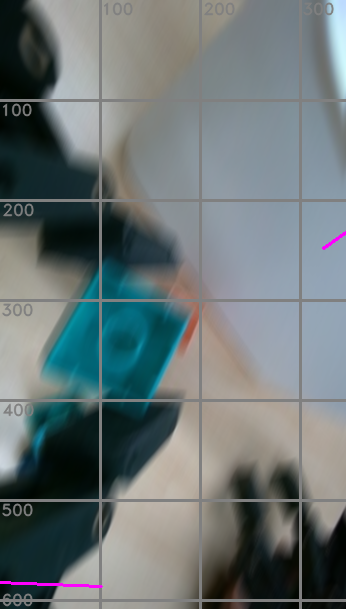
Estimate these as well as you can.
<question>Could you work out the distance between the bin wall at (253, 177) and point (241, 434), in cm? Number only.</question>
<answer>24.1</answer>
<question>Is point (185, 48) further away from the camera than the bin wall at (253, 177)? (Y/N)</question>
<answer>Y</answer>
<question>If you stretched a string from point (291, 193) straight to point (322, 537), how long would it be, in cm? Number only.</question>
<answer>32.2</answer>
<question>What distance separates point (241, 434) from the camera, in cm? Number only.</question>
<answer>28.8</answer>
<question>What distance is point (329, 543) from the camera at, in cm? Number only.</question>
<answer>28.0</answer>
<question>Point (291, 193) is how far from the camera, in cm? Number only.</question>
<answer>11.1</answer>
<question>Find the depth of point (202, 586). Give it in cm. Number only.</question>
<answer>28.3</answer>
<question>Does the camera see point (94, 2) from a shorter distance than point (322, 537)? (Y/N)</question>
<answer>Y</answer>
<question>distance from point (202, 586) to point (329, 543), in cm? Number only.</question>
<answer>12.1</answer>
